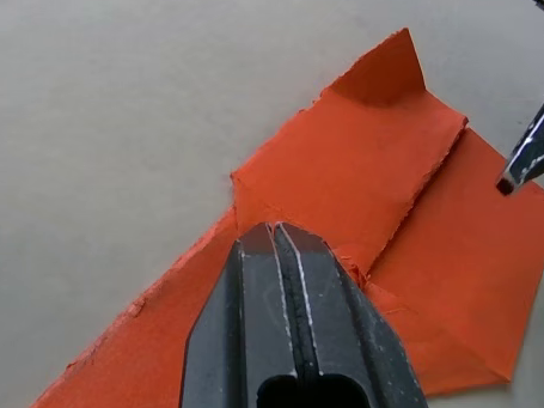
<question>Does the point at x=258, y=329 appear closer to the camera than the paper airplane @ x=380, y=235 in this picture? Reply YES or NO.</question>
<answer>YES</answer>
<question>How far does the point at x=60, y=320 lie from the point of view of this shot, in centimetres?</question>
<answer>~9 cm</answer>
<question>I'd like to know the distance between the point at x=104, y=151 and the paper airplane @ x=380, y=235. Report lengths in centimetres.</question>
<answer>~7 cm</answer>
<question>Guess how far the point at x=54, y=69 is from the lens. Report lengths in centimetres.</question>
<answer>~13 cm</answer>
